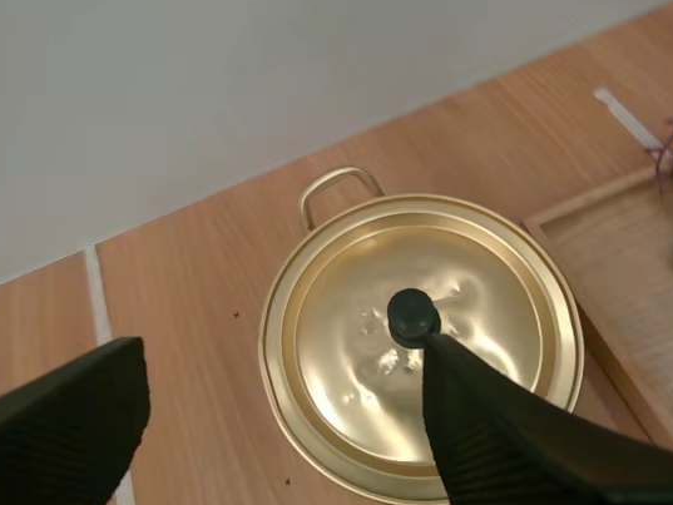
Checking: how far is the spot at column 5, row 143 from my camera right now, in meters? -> About 0.306 meters
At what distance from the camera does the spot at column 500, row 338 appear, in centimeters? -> About 25.2 centimeters
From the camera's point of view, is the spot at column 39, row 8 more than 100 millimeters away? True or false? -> True
